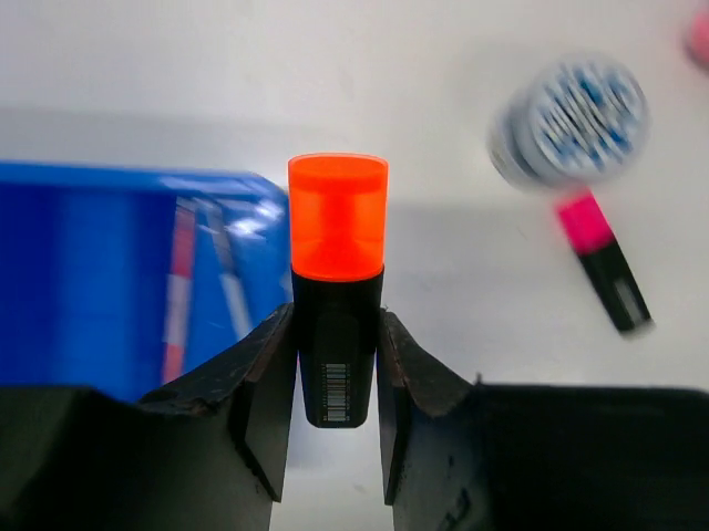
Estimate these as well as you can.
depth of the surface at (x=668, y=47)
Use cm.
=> 29.1
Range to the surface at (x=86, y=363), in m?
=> 0.313
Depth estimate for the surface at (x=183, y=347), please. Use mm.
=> 309
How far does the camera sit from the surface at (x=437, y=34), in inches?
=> 11.6
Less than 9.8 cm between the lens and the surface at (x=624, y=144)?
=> nope
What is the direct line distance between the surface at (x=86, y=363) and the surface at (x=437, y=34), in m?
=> 0.339
